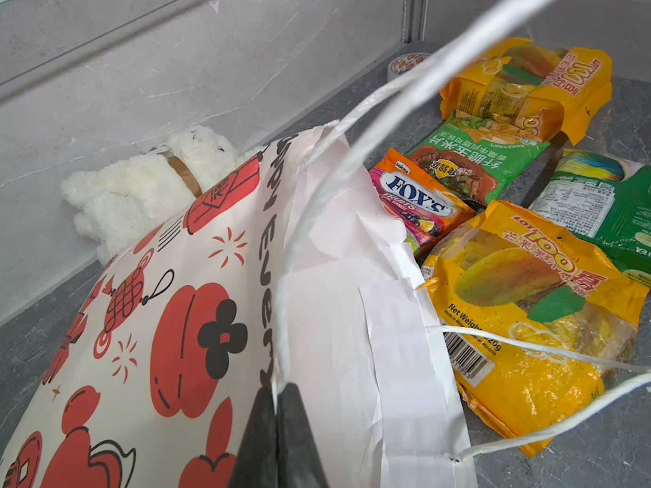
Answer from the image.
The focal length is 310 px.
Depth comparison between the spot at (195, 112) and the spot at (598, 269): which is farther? the spot at (195, 112)
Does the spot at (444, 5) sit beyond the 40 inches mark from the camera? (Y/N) N
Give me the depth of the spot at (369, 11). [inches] 24.3 inches
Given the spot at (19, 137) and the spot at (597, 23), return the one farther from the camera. the spot at (597, 23)
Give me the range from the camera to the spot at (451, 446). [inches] 8.4 inches
